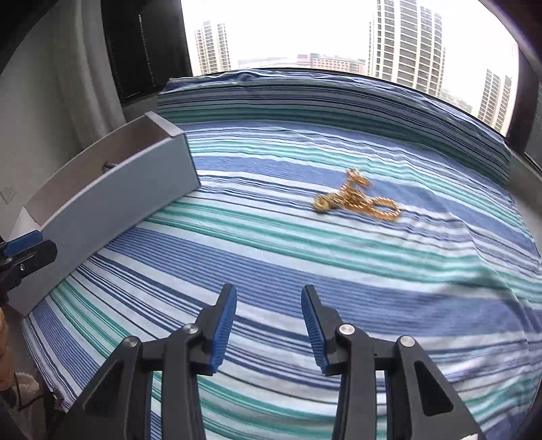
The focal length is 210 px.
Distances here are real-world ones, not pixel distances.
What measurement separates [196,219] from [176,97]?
52.9 centimetres

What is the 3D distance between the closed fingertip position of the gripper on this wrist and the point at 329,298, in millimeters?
91

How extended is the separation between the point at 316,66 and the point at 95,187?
66.7cm

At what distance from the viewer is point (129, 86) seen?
2.088 ft

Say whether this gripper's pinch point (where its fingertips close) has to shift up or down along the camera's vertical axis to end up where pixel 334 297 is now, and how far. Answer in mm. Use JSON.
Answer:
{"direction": "down", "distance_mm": 27}

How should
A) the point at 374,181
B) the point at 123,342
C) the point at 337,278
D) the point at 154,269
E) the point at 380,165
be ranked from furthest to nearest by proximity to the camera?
1. the point at 380,165
2. the point at 374,181
3. the point at 154,269
4. the point at 337,278
5. the point at 123,342

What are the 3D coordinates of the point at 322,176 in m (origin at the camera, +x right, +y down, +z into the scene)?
(0.086, -0.091, 0.318)

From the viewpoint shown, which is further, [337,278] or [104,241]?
[104,241]

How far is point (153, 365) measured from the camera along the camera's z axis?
0.06m

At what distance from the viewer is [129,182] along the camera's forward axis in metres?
0.23

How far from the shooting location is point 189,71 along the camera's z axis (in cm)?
56.9

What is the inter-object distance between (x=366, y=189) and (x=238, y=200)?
197 mm

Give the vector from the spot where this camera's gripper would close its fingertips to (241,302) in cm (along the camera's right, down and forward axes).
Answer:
(-2.8, 3.2, 6.8)

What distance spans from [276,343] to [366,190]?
0.824 feet

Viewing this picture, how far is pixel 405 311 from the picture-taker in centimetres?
17.1

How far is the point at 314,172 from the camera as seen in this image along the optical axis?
32.7 cm

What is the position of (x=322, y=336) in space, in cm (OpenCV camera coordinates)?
(2.2, 4.1, 7.4)

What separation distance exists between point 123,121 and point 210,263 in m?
0.82

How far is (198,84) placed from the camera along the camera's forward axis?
1.647ft

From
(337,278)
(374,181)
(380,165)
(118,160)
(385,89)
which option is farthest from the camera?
(118,160)

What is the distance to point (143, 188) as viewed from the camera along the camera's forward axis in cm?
25.5

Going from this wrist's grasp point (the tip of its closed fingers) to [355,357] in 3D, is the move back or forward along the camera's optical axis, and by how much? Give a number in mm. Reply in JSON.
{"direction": "back", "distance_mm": 70}

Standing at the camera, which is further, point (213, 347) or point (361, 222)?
point (361, 222)

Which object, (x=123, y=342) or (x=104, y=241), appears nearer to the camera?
(x=123, y=342)

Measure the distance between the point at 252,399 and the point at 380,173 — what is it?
1.223 ft

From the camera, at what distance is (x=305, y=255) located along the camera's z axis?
0.23m

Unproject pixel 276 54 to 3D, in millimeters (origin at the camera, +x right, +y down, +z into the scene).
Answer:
(27, -581, 490)
